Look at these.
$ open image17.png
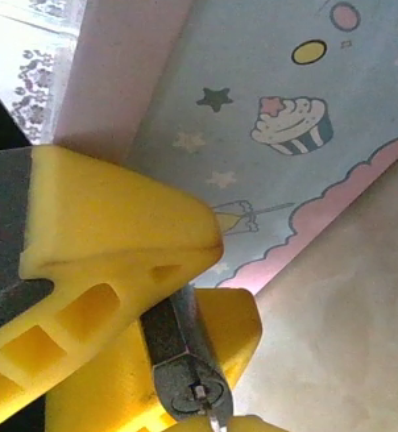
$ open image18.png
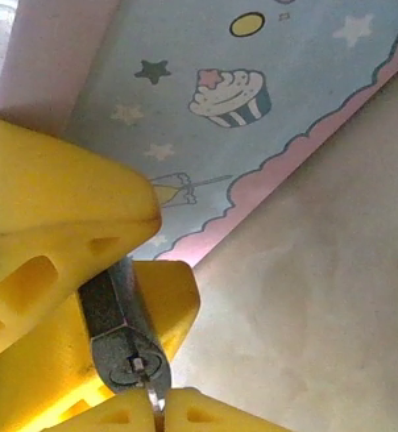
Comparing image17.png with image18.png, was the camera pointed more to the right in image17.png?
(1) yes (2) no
2
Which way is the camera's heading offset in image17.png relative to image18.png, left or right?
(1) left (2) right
1
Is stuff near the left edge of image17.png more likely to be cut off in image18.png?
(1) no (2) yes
2
